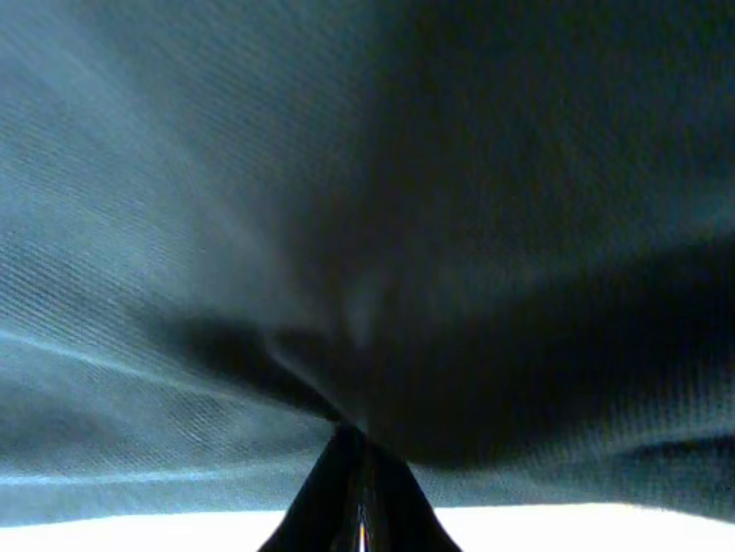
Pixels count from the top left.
Seen from the camera, the point at column 204, row 417 lies further off than the point at column 420, row 325 by about 21 mm.
The image puts the point at column 170, row 342 at a depth of 97 mm.
Measured from the camera, the point at column 587, row 373 is 86 mm away.
Measured point to point, the point at column 587, row 373 and the point at column 170, row 342 are 78 mm apart.
The point at column 121, row 433 appears at a camera distance of 113 mm.
The distance separating the point at column 204, row 417 and the point at column 121, row 433 is roughly 22 mm.
